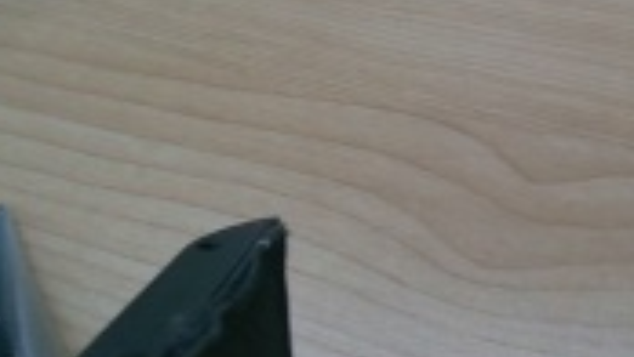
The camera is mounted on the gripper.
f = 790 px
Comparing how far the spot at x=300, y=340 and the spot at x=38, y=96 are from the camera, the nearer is the spot at x=300, y=340.
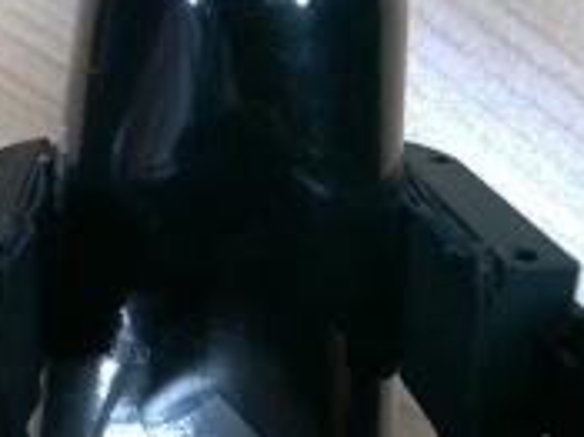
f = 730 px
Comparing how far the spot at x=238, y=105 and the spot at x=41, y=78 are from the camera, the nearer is the spot at x=238, y=105.
